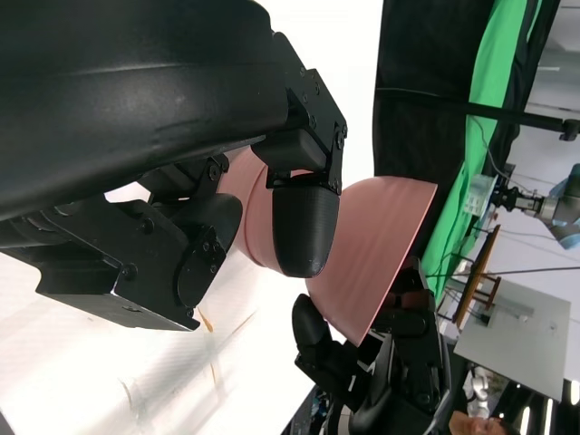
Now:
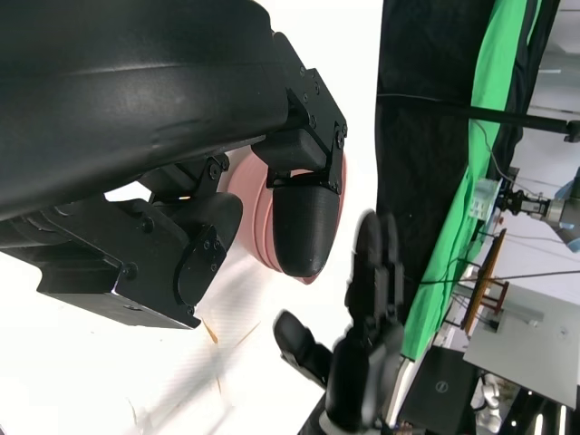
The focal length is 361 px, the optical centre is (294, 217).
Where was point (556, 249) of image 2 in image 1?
[549, 246]
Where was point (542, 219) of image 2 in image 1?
[536, 216]
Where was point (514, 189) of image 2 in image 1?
[509, 186]
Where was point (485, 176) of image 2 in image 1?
[480, 172]
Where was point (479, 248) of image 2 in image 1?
[473, 244]
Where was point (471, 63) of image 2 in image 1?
[470, 59]
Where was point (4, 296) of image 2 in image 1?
[5, 283]
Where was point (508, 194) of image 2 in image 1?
[503, 190]
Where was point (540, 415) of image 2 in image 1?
[527, 408]
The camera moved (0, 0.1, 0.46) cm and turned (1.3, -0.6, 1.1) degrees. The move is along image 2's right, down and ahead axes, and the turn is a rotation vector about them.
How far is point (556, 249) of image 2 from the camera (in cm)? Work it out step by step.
Match in image 1: (549, 246)
Lens distortion: small
Without the rotation = (549, 246) rotated by (-1.3, 0.6, -1.1) degrees = (556, 250)
Parallax in y = 250 - 249 = 1 px, too small to triangulate
Estimated depth ~ 188.6 cm
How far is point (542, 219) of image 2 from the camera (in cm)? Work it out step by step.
Match in image 1: (536, 216)
Lens distortion: small
Without the rotation = (536, 216) rotated by (-1.3, 0.6, -1.1) degrees = (542, 219)
Parallax in x = 542 - 542 = 0 px, too small to triangulate
Estimated depth ~ 122.6 cm
